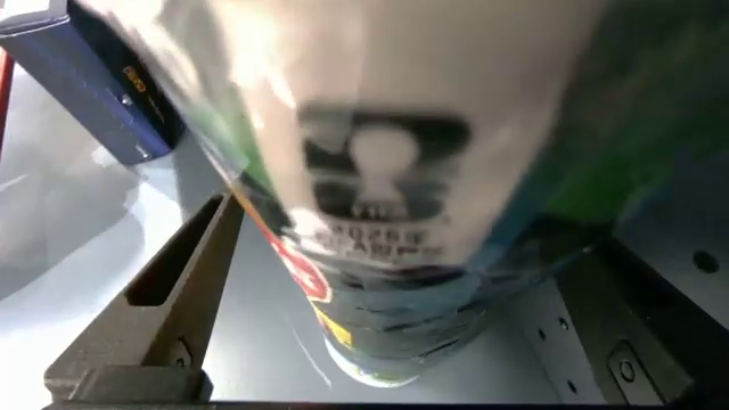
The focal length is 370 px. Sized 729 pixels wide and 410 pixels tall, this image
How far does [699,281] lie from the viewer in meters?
0.10

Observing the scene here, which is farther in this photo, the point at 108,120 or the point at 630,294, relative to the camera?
the point at 108,120

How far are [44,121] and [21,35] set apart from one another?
5.81 inches

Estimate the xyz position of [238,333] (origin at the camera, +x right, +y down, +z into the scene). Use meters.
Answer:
(-0.065, 0.066, 0.192)

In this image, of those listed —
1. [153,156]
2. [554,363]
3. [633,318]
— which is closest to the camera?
[633,318]

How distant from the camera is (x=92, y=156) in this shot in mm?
255

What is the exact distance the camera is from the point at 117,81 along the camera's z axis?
198 millimetres

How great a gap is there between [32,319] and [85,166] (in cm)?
10.1

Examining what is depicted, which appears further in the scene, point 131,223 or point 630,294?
point 131,223

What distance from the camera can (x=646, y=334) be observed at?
7.1 centimetres

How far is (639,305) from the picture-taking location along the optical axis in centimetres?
7.5

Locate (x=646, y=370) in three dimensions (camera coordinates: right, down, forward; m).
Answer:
(0.055, 0.032, 0.072)

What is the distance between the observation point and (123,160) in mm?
236

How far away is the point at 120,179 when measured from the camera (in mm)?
244

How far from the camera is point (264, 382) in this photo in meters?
0.18

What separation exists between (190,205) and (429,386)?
172 mm

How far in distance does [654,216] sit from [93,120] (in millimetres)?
257
